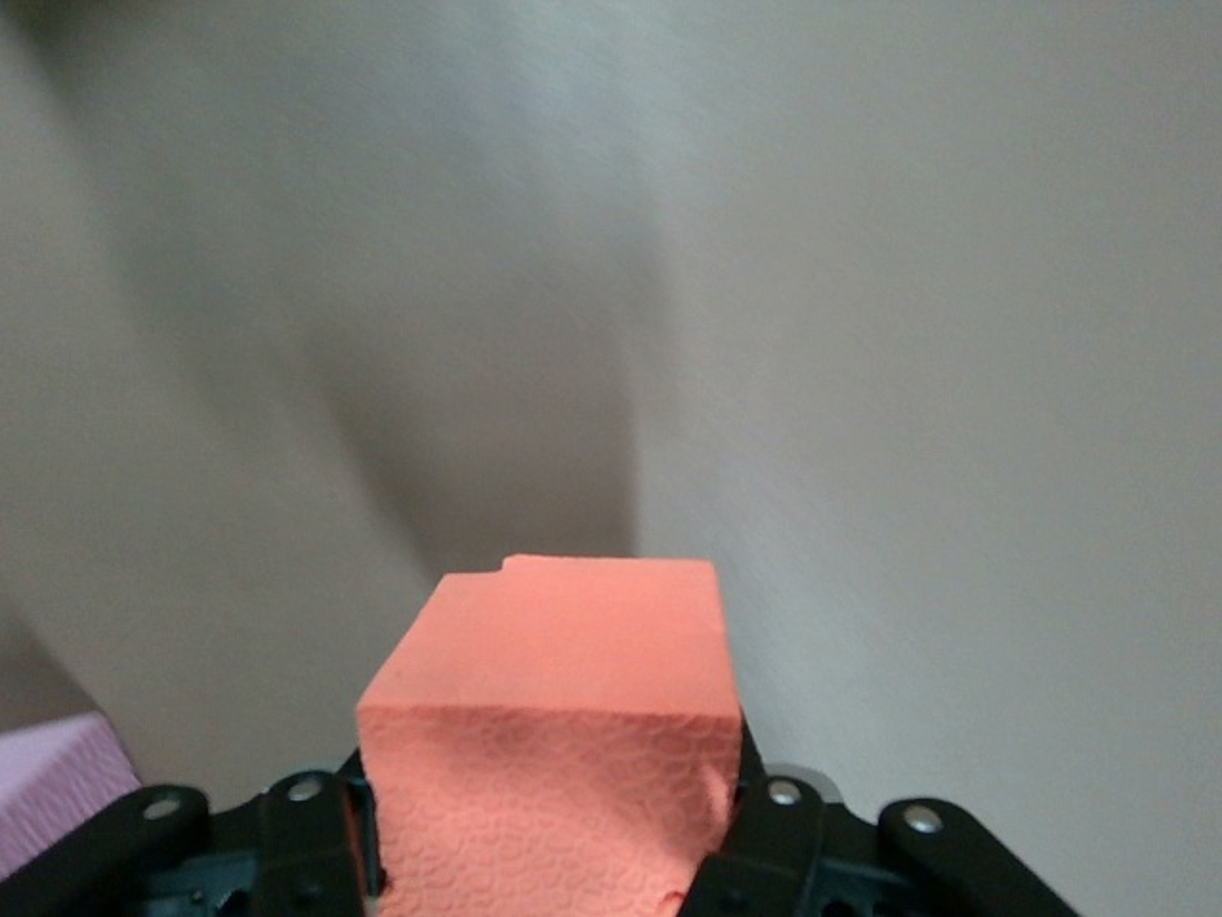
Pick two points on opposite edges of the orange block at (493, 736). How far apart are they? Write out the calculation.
Actual size ≈ 5.9 cm
Endpoints: (359, 736), (739, 736)
Apparent size = 739 - 359 = 380 px
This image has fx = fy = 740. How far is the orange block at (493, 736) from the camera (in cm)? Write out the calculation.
Depth = focal length · actual size / apparent size = 740 · 5.9 / 380 = 11.5 cm
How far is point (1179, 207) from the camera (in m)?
0.21
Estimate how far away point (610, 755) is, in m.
0.11
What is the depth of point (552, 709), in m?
0.11
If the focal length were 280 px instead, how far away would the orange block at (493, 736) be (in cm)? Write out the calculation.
Depth = focal length · actual size / apparent size = 280 · 5.9 / 380 = 4.3 cm
